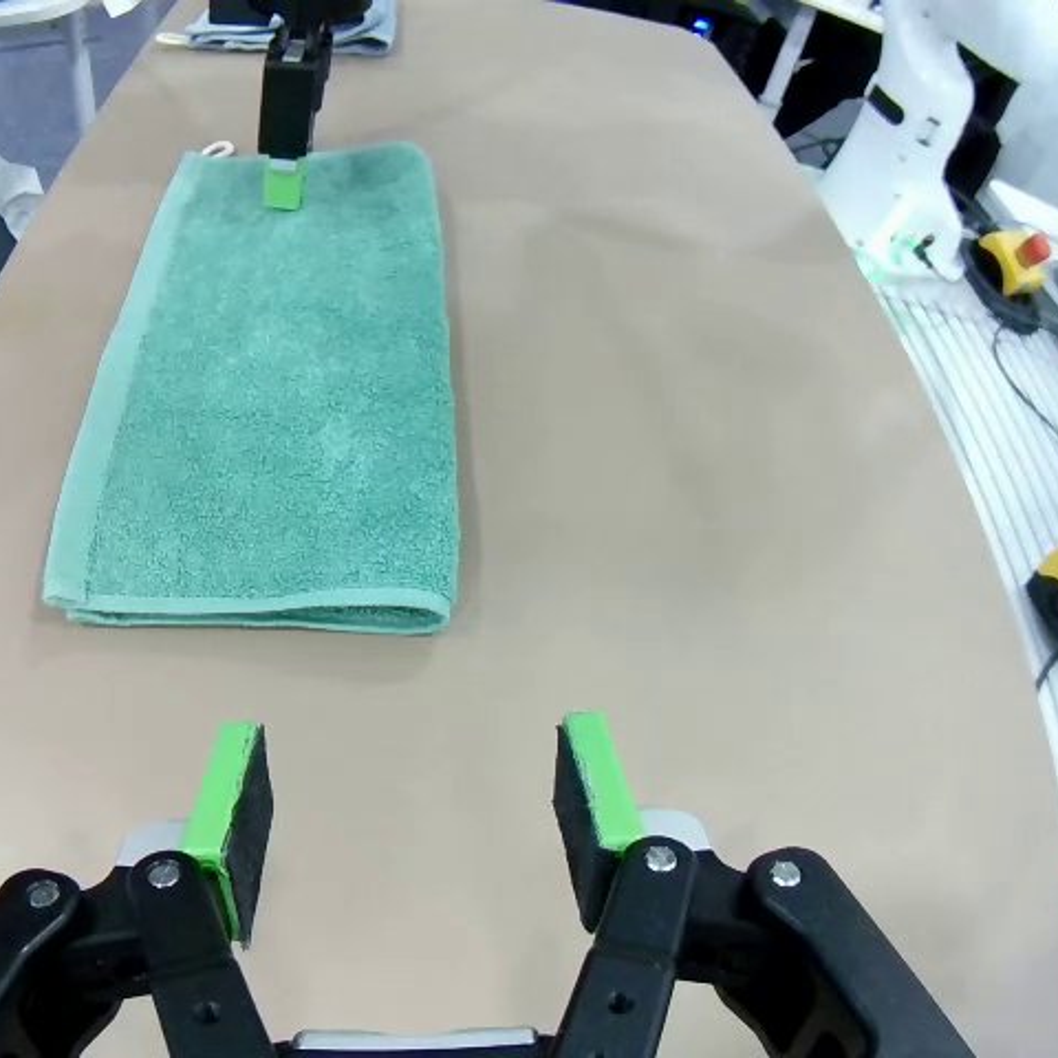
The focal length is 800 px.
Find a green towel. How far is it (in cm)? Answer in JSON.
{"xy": [261, 474], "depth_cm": 35.8}
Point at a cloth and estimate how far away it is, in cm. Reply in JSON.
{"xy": [373, 34], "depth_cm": 61.1}
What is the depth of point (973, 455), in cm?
63.6
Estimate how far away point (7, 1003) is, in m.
0.076
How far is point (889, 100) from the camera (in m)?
0.637
